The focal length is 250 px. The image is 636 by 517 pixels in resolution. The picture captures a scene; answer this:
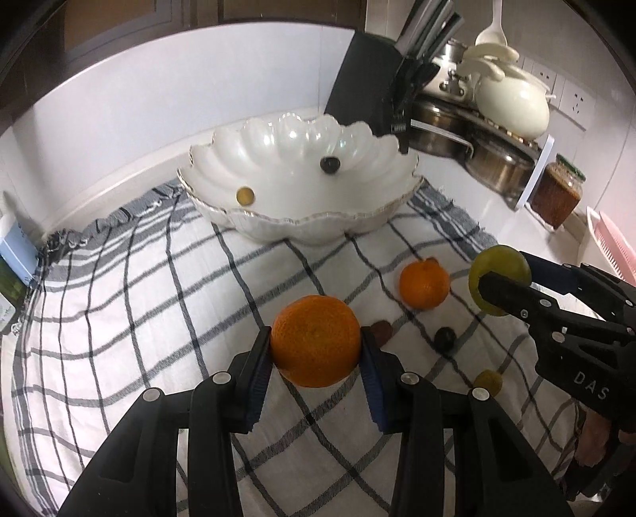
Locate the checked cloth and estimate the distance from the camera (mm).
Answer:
(139, 318), 189 mm

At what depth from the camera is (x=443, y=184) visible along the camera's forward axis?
1.189 feet

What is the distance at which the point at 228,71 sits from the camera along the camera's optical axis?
275 mm

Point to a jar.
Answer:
(557, 191)

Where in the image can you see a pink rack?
(612,242)

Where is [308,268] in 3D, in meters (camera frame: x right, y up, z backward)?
(-0.006, 0.002, -0.234)

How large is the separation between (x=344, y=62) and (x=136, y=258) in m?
0.421

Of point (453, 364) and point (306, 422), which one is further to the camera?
point (453, 364)

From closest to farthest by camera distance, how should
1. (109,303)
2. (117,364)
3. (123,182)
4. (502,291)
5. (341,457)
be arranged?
(502,291)
(341,457)
(117,364)
(109,303)
(123,182)

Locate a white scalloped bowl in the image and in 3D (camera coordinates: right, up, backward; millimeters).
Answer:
(278, 226), at (-29, 34, -188)

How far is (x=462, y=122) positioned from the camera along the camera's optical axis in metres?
0.363

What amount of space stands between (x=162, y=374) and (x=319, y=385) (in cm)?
14.4

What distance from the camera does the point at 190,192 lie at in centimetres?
20.7

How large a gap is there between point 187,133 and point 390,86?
12.68 inches

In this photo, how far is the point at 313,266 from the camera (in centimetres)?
23.5

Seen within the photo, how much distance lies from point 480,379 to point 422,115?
1.526 ft

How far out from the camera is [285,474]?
12.2cm

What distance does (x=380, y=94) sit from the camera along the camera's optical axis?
0.931ft

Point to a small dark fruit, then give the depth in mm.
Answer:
(329,164), 320 mm

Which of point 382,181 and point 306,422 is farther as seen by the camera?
point 382,181

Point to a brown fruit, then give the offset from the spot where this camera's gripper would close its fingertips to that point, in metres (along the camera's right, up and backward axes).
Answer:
(382,331), offset (0.053, -0.013, -0.052)

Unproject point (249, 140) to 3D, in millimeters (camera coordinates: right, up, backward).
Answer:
(-101, 198, -328)

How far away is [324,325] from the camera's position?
0.333 feet
